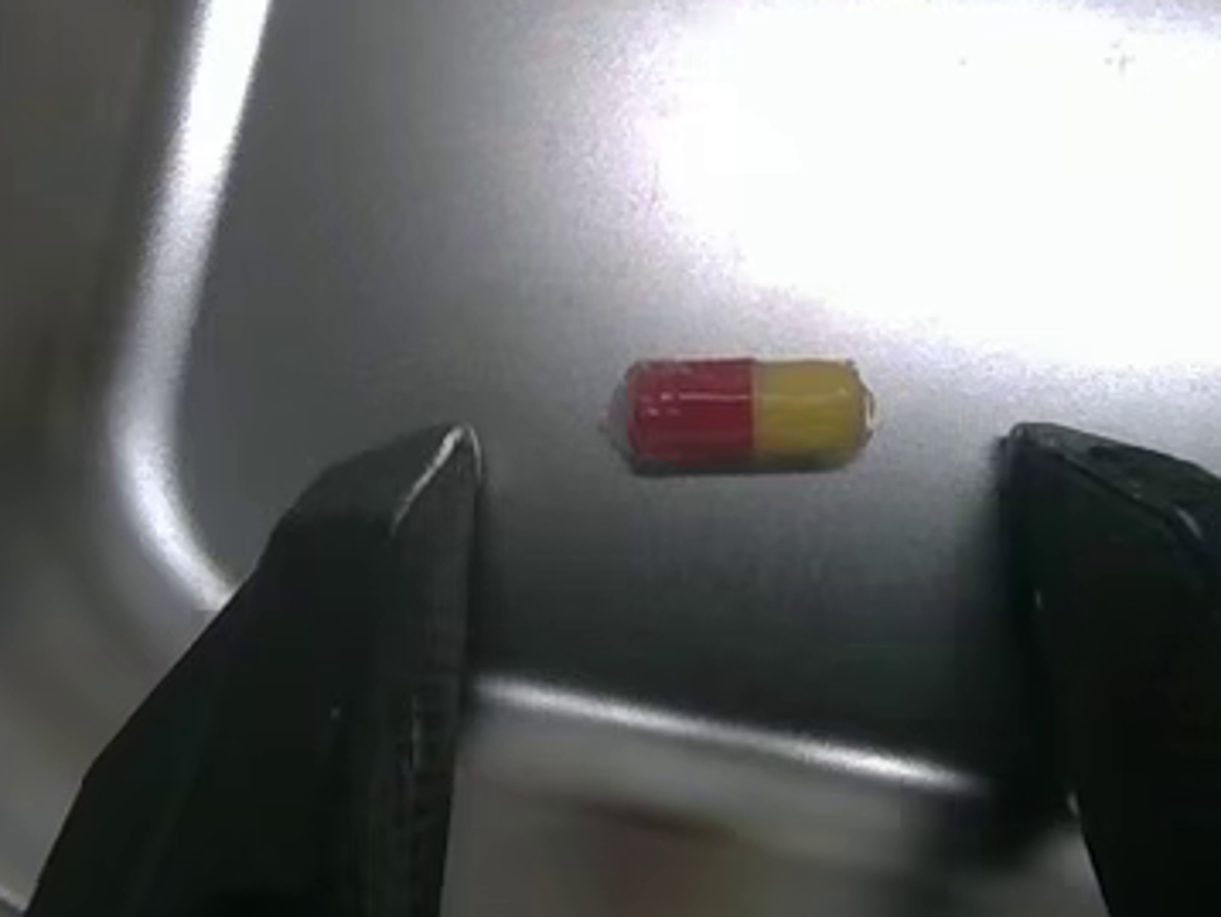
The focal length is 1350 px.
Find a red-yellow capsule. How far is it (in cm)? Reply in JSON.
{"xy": [690, 414], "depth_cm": 10.0}
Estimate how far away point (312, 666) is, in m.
0.07
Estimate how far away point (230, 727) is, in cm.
6.9
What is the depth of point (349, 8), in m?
0.11
